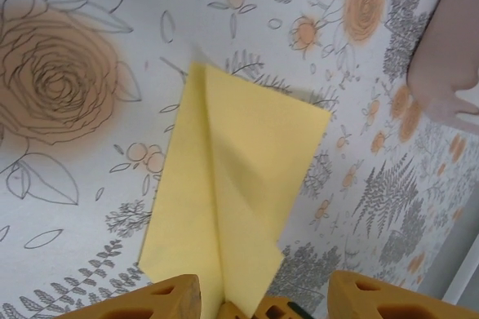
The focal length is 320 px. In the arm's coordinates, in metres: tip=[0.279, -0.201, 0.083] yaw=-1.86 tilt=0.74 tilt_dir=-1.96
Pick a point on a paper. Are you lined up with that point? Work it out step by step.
Paper: pixel (246, 140)
Spot straight below the gripper: (150, 191)
Offset right in the image ≈ 0.054 m
Offset up in the image ≈ 0.008 m
Image right, in the arm's axes = (cos(yaw), sin(yaw)) = (cos(-1.86), sin(-1.86)) = (-0.285, -0.958)
Image up, in the arm's axes = (-sin(yaw), cos(yaw)) = (0.958, -0.285)
Move = offset right · image right + offset up · image up = 0.054 · (-0.285, -0.958) + 0.008 · (0.958, -0.285) = (-0.008, -0.054) m
New position = tip + move = (0.279, -0.201) + (-0.008, -0.054) = (0.271, -0.255) m
Distance to move = √((-0.008)² + (-0.054)²) = 0.055 m
Lined up (within 0.02 m)? 0.055 ≥ 0.02, so no
